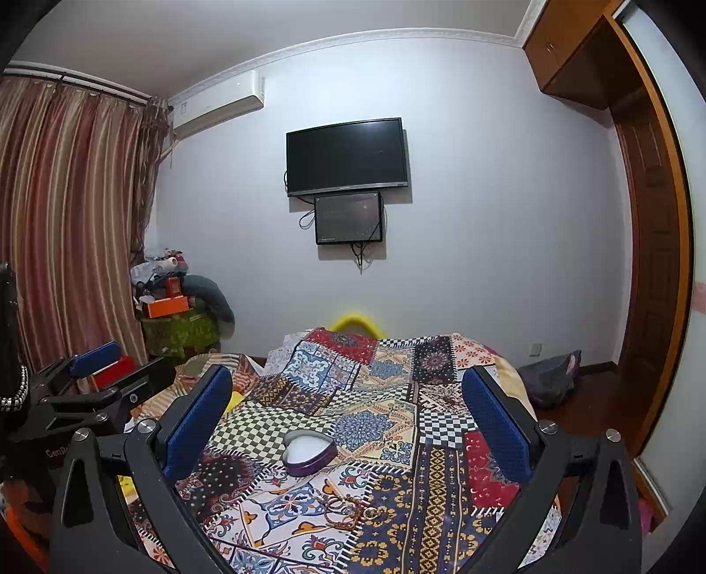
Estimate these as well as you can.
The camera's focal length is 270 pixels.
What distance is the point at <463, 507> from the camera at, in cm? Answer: 25.6 cm
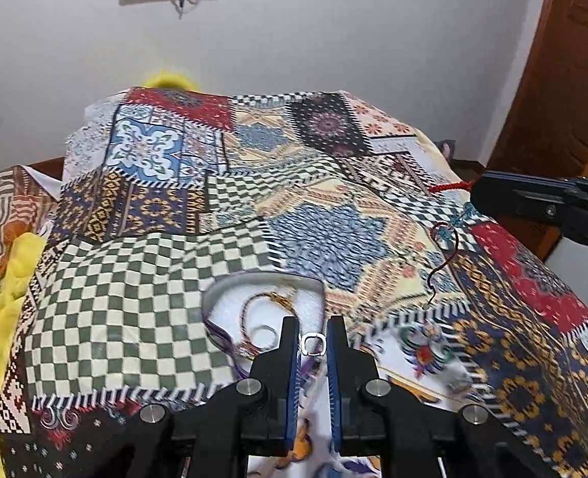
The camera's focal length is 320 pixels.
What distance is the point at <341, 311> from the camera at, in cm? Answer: 26.8 cm
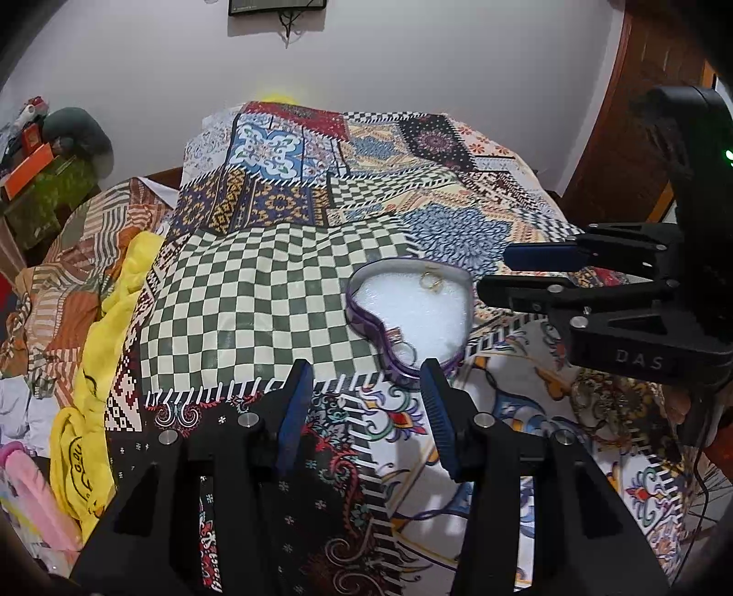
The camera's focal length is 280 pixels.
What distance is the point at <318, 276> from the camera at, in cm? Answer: 24.2 cm
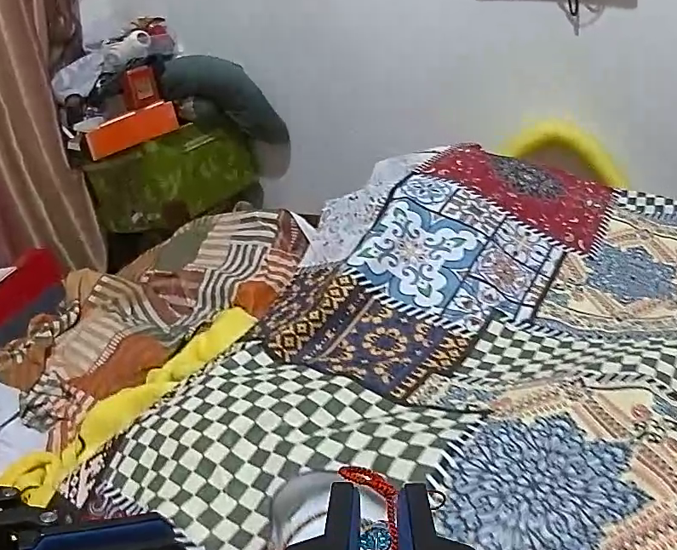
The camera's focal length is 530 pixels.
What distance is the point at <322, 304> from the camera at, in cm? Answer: 51.5 cm
